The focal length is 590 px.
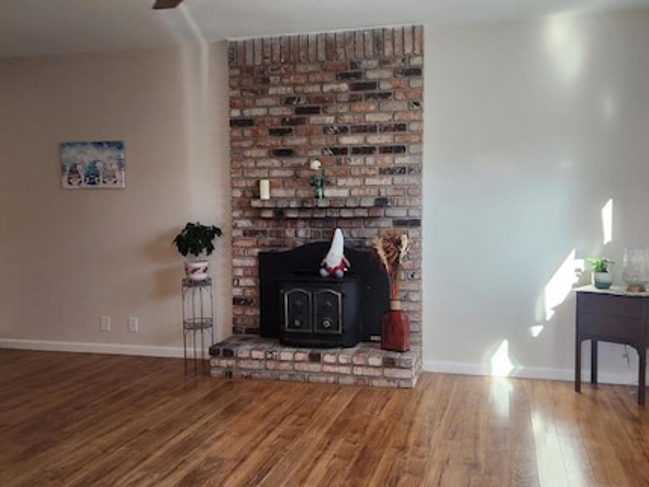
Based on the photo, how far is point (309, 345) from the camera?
14.2ft

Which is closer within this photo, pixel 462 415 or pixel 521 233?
pixel 462 415

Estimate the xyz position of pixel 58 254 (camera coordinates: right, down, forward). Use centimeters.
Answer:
(-235, 10, 522)

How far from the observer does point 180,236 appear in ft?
15.2

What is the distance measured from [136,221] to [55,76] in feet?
4.82

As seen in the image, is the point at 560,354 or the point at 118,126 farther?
the point at 118,126

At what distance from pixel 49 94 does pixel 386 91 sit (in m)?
2.97

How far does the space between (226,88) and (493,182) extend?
2.24m

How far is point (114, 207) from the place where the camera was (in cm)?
508

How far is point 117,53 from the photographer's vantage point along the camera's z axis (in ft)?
16.3

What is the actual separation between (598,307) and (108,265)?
3.87 metres

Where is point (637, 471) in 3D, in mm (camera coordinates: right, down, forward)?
(1459, 1060, 2717)

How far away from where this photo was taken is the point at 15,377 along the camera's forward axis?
14.4ft

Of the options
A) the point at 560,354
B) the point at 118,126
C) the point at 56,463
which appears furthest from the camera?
the point at 118,126

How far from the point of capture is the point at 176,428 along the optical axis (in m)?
3.31

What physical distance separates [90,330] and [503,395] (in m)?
3.50

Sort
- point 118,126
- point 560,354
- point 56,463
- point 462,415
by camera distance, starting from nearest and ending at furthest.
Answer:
point 56,463, point 462,415, point 560,354, point 118,126

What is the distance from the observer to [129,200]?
5.04 meters

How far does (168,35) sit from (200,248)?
1.67 meters

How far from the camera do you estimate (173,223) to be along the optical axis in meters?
4.93

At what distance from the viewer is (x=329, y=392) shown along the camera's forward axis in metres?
3.95

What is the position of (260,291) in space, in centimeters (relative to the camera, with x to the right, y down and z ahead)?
(-51, 38, 470)

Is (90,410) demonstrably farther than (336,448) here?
Yes
